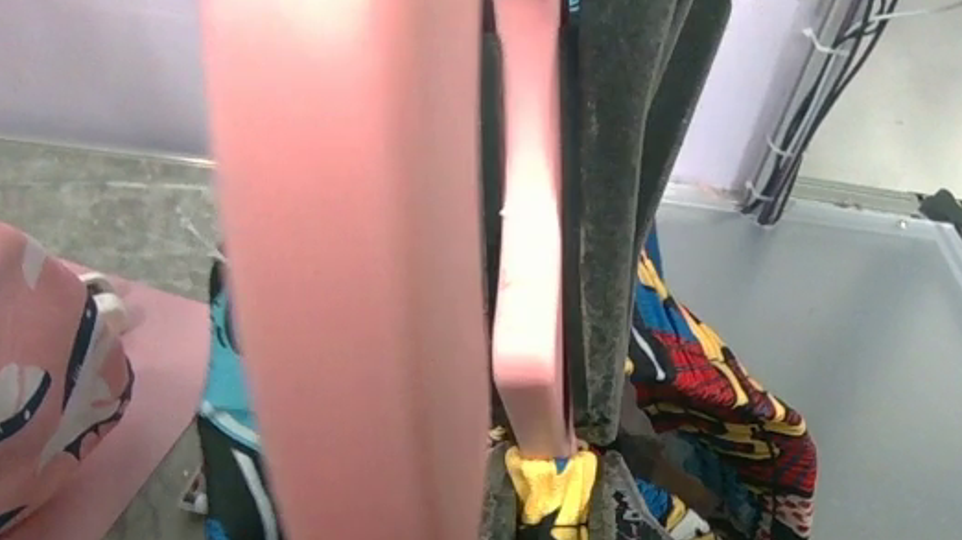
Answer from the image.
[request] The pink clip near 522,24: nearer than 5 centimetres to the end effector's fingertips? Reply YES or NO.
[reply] NO
